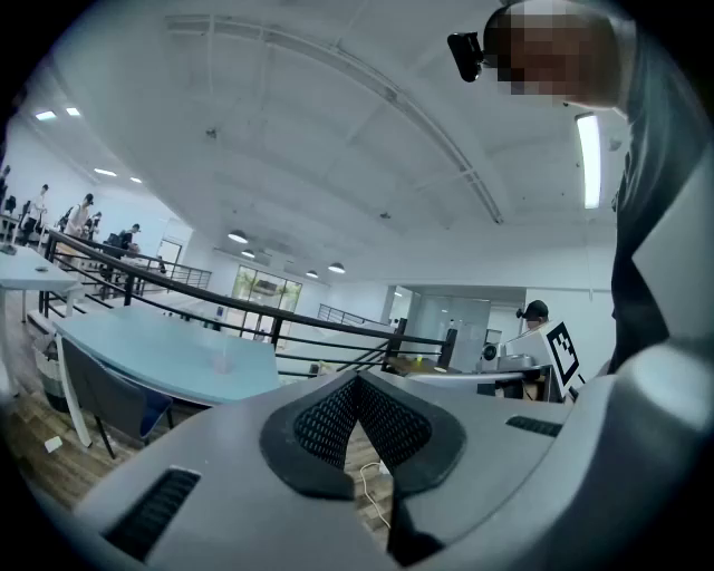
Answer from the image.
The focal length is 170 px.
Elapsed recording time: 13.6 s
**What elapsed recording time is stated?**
13.6 s

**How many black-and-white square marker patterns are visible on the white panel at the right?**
One marker pattern.

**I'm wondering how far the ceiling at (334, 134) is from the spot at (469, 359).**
5.91 m

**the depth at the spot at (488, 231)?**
2.74 m

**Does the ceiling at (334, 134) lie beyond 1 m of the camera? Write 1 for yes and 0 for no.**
1

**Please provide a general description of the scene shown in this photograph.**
The photograph shows a bright indoor space with white walls, a high white ceiling and dark metal railings, viewed through a wide-angle lens. A gripper occupies the foreground, with a light-coloured table and a dark chair to the left. Several people are visible in the background on the left, and a person wearing a head-mounted device stands close to the camera on the right.

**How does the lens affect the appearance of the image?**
The image shows strong fisheye distortion, with dark, rounded corners.

